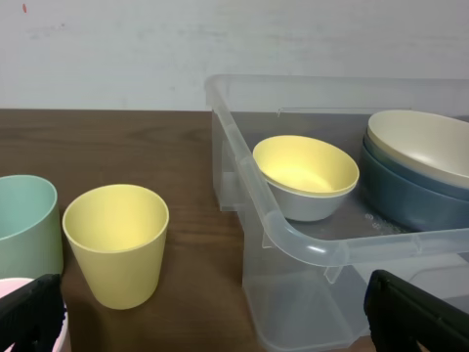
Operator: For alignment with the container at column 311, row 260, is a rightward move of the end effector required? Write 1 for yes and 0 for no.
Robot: 1
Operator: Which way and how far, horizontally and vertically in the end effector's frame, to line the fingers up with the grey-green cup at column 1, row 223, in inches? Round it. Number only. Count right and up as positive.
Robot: [-7, -3]
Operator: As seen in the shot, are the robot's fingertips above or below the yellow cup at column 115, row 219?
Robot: below
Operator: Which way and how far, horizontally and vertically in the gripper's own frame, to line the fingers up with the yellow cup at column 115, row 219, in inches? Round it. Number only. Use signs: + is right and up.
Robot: [-3, -3]
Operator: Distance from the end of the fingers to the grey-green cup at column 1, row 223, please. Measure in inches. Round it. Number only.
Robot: 10
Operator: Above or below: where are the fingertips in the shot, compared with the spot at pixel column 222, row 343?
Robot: above
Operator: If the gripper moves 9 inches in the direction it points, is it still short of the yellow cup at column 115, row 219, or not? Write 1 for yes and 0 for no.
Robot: 0
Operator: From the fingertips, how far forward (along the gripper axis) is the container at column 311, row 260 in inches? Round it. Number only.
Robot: 2
